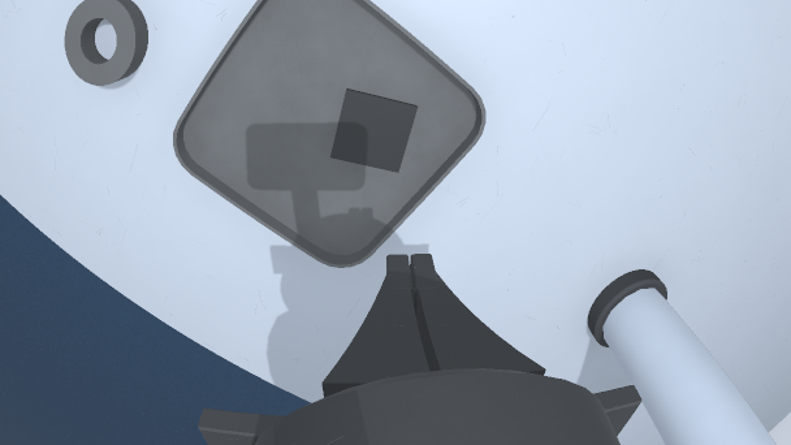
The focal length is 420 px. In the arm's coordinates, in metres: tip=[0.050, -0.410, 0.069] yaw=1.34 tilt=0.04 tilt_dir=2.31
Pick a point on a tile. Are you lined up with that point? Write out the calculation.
Tile: at (374, 130)
Going straight down, the gripper lands at: (382, 137)
Gap right in the picture: about -0.005 m
Gap up in the picture: about 0.005 m
Picture right, in the arm's axes = (cos(yaw), sin(yaw)) = (cos(1.34), sin(1.34)) = (0.229, 0.973)
Picture up, in the arm's axes = (-sin(yaw), cos(yaw)) = (-0.973, 0.229)
Move = gap right * picture right + gap up * picture up = -0.005 * (0.229, 0.973) + 0.005 * (-0.973, 0.229) = (-0.006, -0.004) m
Target = tip + move = (0.050, -0.410) + (-0.006, -0.004) = (0.044, -0.414) m
Length of the move = sqrt((-0.006)^2 + (-0.004)^2) = 0.007 m
Lined up (within 0.02 m)? 0.007 < 0.02, so yes
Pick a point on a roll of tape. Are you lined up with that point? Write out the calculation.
Roll of tape: at (86, 46)
Going straight down, the gripper lands at: (382, 137)
Gap right in the picture: about -0.208 m
Gap up in the picture: about 0.076 m
Picture right, in the arm's axes = (cos(yaw), sin(yaw)) = (cos(1.34), sin(1.34)) = (0.229, 0.973)
Picture up, in the arm's axes = (-sin(yaw), cos(yaw)) = (-0.973, 0.229)
Move = gap right * picture right + gap up * picture up = -0.208 * (0.229, 0.973) + 0.076 * (-0.973, 0.229) = (-0.122, -0.185) m
Target = tip + move = (0.050, -0.410) + (-0.122, -0.185) = (-0.072, -0.595) m
Length of the move = sqrt((-0.122)^2 + (-0.185)^2) = 0.222 m
Lined up (within 0.02 m)? 0.222 >= 0.02, so no
